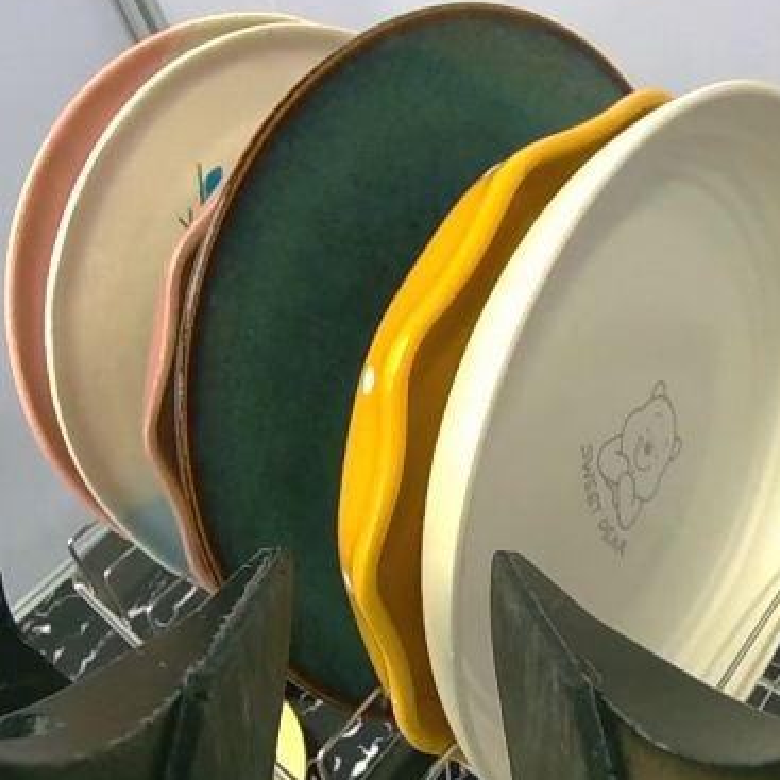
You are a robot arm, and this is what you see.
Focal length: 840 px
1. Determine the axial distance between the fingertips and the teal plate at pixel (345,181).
4 in.
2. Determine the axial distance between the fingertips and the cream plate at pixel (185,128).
6 in.
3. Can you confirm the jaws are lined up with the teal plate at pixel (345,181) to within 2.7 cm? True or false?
True.
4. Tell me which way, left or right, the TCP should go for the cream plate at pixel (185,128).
Left.
